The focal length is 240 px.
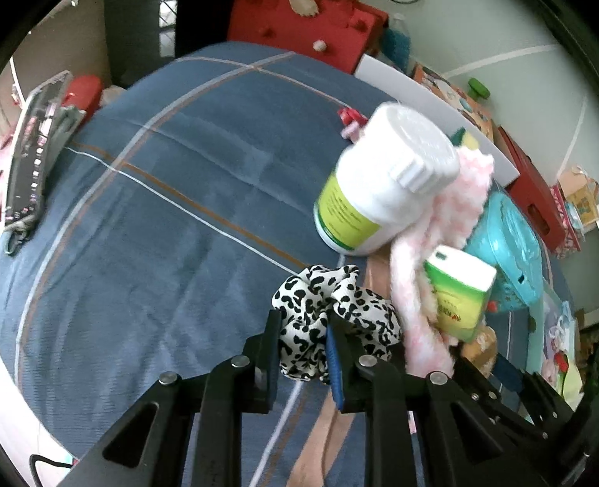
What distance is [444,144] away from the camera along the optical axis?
0.10m

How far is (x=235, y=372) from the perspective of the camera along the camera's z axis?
67 mm

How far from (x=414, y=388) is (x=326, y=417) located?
84 mm

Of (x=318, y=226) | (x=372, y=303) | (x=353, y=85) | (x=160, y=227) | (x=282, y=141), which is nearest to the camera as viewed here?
(x=372, y=303)

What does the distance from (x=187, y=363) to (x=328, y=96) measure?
301 millimetres

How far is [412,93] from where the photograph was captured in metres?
0.34

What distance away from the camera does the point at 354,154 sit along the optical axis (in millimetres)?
117

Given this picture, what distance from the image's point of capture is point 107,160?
141mm

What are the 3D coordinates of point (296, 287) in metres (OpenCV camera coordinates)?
(-0.002, 0.022, 0.114)

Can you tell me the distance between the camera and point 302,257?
159 millimetres

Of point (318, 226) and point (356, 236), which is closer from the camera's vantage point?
point (356, 236)

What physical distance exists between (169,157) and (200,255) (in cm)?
8.8

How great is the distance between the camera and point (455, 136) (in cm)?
18.2

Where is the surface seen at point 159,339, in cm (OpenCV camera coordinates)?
(-8.3, 5.5, 11.3)

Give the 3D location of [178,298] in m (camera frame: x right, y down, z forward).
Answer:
(-0.073, 0.032, 0.126)

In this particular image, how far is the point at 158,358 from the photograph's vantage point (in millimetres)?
108

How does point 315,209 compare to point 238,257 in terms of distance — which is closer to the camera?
point 238,257

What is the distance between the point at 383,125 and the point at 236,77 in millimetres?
227

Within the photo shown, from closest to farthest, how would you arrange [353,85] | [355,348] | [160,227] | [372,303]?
[355,348] → [372,303] → [160,227] → [353,85]

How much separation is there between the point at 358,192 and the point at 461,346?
0.479ft

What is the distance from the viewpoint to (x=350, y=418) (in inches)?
4.69

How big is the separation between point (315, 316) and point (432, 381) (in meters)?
0.06

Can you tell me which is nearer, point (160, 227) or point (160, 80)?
point (160, 227)
